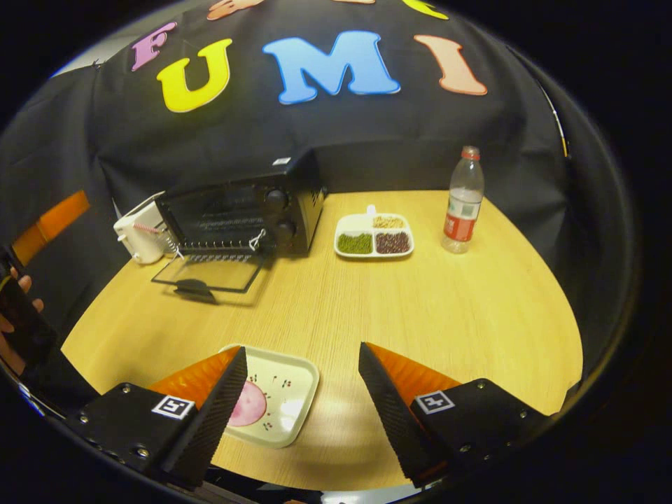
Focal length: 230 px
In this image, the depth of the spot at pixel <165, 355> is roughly 255 mm.
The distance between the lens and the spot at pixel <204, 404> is 62 mm.
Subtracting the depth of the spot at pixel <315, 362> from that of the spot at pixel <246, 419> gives -80 mm.
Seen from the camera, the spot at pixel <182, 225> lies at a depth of 446 mm.
